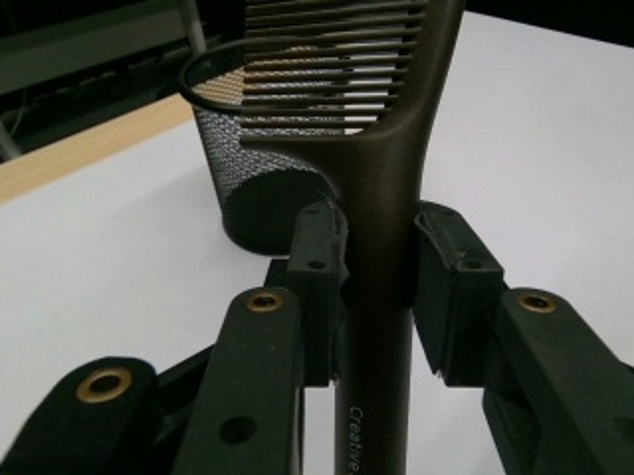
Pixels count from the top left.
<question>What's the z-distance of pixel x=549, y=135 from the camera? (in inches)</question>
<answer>13.5 in</answer>
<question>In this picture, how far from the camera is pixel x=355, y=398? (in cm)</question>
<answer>10.4 cm</answer>
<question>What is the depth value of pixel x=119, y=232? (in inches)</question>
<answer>11.3 in</answer>
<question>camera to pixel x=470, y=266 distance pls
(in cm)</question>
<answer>7.7 cm</answer>
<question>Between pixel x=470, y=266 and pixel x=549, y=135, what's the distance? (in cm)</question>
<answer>32.5 cm</answer>
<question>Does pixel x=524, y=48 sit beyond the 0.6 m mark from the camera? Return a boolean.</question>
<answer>false</answer>
